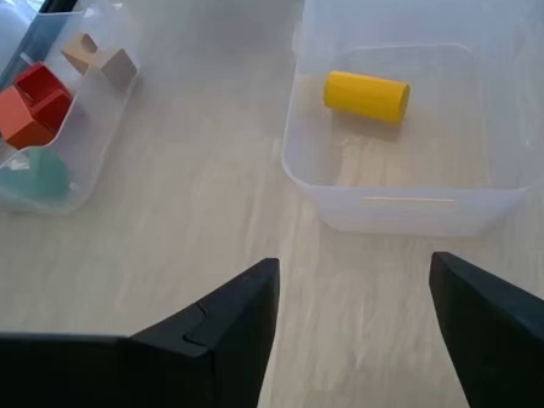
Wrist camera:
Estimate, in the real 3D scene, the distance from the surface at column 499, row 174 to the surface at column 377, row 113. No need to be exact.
about 98 mm
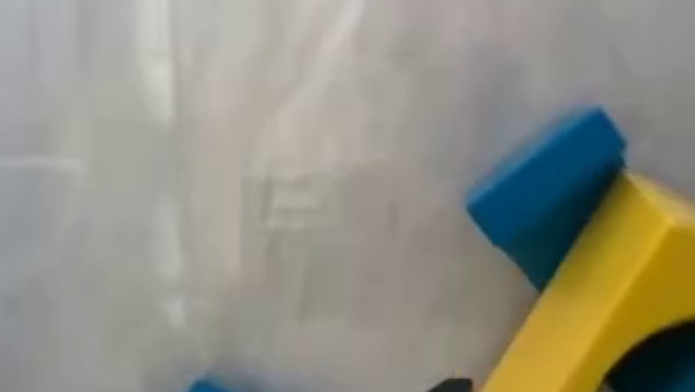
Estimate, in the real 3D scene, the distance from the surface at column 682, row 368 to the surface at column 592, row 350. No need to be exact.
about 22 mm
